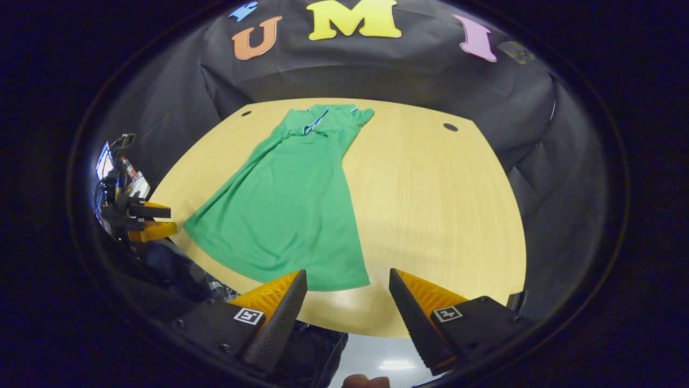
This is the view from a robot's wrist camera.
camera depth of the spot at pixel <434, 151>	36.7cm.
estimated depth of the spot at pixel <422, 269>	21.1cm.
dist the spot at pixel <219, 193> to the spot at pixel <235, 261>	17.9cm.
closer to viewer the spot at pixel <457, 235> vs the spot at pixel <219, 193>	The spot at pixel <457, 235>.
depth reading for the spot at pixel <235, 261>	22.3cm.
